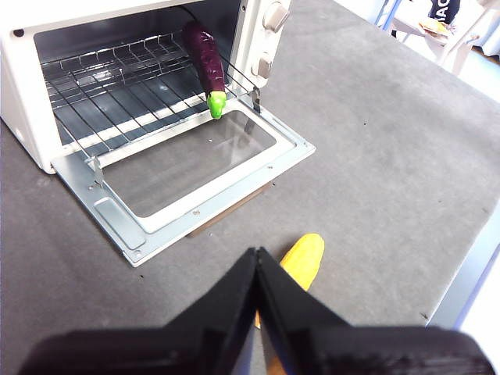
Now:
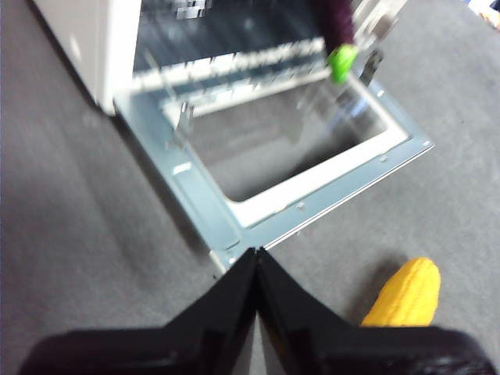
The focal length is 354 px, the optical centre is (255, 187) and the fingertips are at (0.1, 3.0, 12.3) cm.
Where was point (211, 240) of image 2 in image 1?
[122, 245]
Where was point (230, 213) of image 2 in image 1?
[138, 225]
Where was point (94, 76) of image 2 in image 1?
[34, 152]
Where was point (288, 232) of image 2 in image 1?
[185, 231]
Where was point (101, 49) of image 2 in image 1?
[31, 132]
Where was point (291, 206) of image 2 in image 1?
[188, 212]
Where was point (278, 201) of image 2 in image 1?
[178, 211]
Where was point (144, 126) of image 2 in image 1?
[74, 177]
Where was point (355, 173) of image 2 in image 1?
[245, 181]
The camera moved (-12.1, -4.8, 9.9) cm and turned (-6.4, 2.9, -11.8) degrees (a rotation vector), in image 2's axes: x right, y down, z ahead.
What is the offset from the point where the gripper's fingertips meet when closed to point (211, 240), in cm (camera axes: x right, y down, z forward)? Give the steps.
Same point in image 1: (122, 245)
Lens distortion: small
With the camera's turn undone = (122, 245) rotated by (6.4, -2.9, 11.8) degrees = (97, 176)
Disparity in x = 97 - 211 = -114 px
Pixels from centre = 97 - 255 = -158 px
Depth = (focal length · move right - pixels from centre · move ahead) / disparity = (354 · (-12.1) - (-158) · 9.9) / (-114) = (-4283.4 - (-1564.2)) / (-114) = -2719.2 / (-114) = 23.9 cm
Right of the camera = (x - centre x) · depth / focal length = (211 - 255) · 23.9 / 354 = -3.0 cm
Down from the camera = (y - centre y) · depth / focal length = (240 - 187) · 23.9 / 354 = 3.6 cm
Offset = (right, down, depth) - fingertips = (-3.0, 3.6, 23.9) - (0.1, 3.0, 12.3) = (-3.1, 0.6, 11.6) cm
Is that point where the fingertips would close? no
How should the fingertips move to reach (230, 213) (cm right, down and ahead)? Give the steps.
Same point in image 1: (138, 225)
Lens distortion: small
With the camera's turn undone = (138, 225) rotated by (6.4, -2.9, 11.8) degrees = (117, 159)
Disparity in x = 117 - 230 = -113 px
Pixels from centre = 117 - 255 = -138 px
Depth = (focal length · move right - pixels from centre · move ahead) / disparity = (354 · (-12.1) - (-138) · 9.9) / (-113) = (-4283.4 - (-1366.2)) / (-113) = -2917.2 / (-113) = 25.8 cm
Right of the camera = (x - centre x) · depth / focal length = (230 - 255) · 25.8 / 354 = -1.8 cm
Down from the camera = (y - centre y) · depth / focal length = (213 - 187) · 25.8 / 354 = 1.9 cm
Offset = (right, down, depth) - fingertips = (-1.8, 1.9, 25.8) - (0.1, 3.0, 12.3) = (-1.9, -1.1, 13.5) cm
Is that point where the fingertips would close? no
